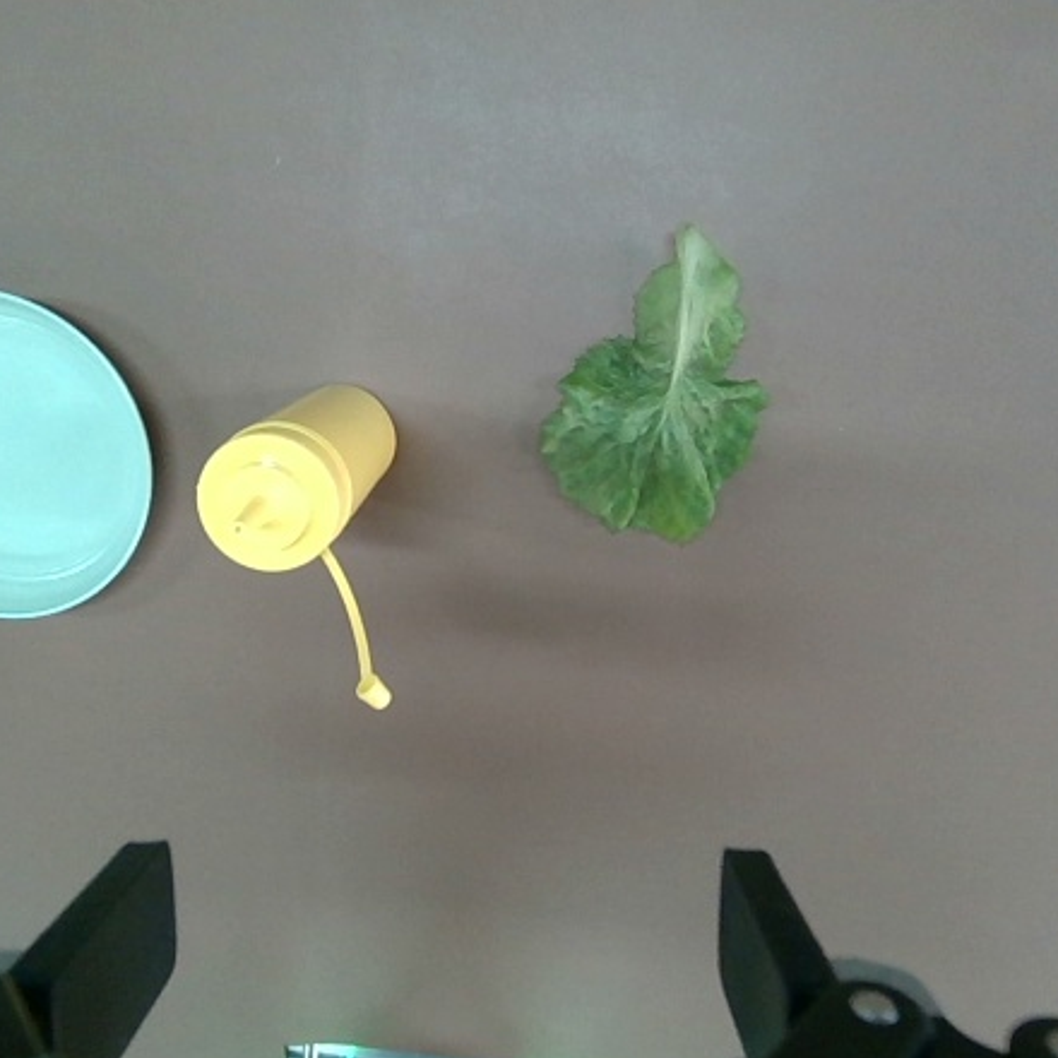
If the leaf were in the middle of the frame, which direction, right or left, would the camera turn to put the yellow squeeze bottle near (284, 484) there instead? left
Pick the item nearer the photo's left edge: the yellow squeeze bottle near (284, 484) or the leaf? the yellow squeeze bottle
